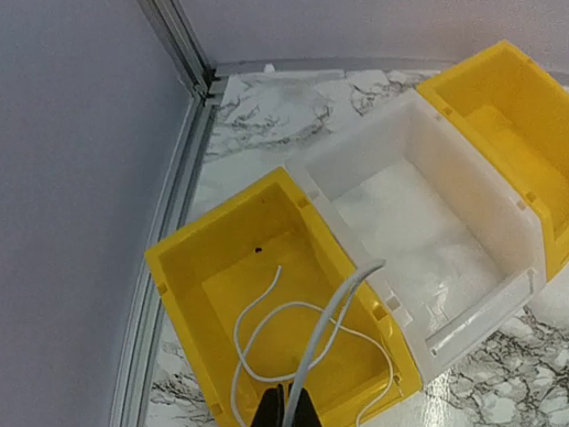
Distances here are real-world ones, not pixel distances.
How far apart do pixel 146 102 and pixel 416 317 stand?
0.354m

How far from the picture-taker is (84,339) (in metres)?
0.300

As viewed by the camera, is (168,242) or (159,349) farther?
(159,349)

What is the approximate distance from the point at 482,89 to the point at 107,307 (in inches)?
16.63

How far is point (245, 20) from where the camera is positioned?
0.391 m

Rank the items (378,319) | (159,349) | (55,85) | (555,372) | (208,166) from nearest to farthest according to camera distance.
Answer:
(378,319) → (555,372) → (55,85) → (159,349) → (208,166)

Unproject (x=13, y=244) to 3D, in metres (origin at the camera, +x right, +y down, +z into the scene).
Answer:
(-0.205, 0.024, 0.229)

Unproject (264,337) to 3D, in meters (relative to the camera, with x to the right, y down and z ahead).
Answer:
(-0.016, 0.100, 0.289)

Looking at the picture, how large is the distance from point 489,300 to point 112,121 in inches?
14.41

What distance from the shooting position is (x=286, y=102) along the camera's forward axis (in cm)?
39.0

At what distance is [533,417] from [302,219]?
0.244 m

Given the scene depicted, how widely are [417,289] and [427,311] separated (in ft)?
0.065

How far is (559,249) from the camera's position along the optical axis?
8.87 inches

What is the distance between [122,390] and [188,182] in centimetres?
22.9

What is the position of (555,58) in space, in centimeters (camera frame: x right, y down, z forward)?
(32.2, -18.3, 33.4)

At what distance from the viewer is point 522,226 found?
0.215 m

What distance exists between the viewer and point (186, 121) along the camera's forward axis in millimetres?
462

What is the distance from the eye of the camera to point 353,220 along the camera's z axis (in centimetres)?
31.5

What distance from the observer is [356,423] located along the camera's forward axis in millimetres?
219

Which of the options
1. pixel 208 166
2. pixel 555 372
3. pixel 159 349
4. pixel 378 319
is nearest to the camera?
pixel 378 319

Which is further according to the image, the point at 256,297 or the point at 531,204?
the point at 256,297

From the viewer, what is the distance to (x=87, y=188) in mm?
310

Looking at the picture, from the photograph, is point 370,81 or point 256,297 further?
point 370,81
